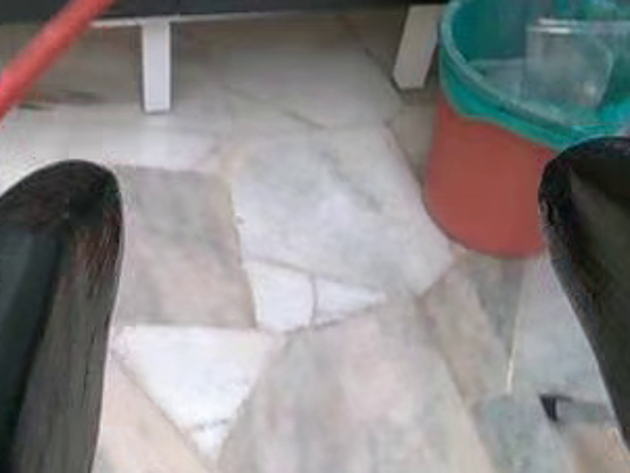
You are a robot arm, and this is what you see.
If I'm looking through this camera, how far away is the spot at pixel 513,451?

89.7 cm

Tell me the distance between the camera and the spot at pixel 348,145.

117.3 cm

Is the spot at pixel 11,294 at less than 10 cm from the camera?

yes

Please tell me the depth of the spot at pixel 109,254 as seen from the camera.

9.1 cm

